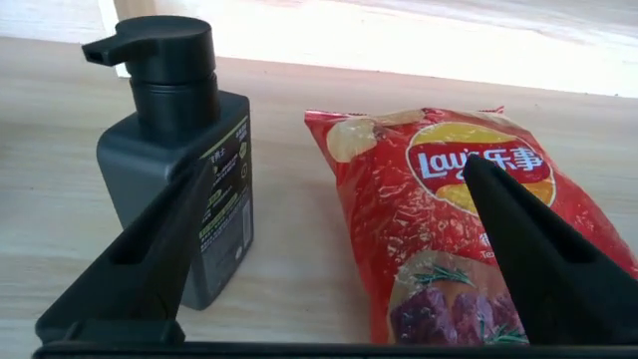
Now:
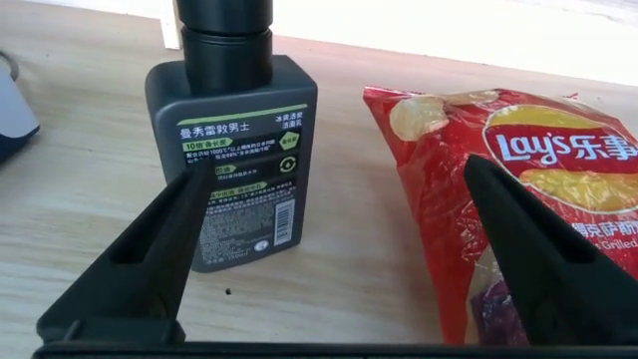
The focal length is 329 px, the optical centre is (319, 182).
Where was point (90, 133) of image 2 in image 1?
[34, 170]
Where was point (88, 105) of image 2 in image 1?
[32, 141]
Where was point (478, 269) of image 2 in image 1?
[396, 284]
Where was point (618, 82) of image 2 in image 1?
[552, 88]
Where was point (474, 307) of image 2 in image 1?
[392, 320]
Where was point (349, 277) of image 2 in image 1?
[292, 298]
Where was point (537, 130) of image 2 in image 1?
[455, 146]
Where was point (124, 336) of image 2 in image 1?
on the gripper
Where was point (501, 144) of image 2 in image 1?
[422, 162]
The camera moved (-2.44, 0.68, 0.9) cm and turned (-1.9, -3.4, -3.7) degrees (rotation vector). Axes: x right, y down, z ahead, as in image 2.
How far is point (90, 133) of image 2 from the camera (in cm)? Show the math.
Match in image 1: (34, 170)
Lens distortion: small
With the camera's turn undone = (34, 170) rotated by (1.9, 3.4, 3.7) degrees = (67, 143)
Shift in x = 67 − 90 = -23 px
Pixels from centre = 67 − 319 = -252 px
Depth = (focal length × move right − pixels from centre × move ahead) / shift = (329 × (-2.44) − (-252) × 0.9) / (-23) = (-802.76 − (-226.8)) / (-23) = -575.96 / (-23) = 25.0 cm
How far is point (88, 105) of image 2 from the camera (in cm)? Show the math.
Match in image 1: (32, 141)
Lens distortion: small
With the camera's turn undone = (32, 141) rotated by (1.9, 3.4, 3.7) degrees = (67, 115)
Shift in x = 67 − 88 = -21 px
Pixels from centre = 67 − 319 = -252 px
Depth = (focal length × move right − pixels from centre × move ahead) / shift = (329 × (-2.44) − (-252) × 0.9) / (-21) = (-802.76 − (-226.8)) / (-21) = -575.96 / (-21) = 27.4 cm
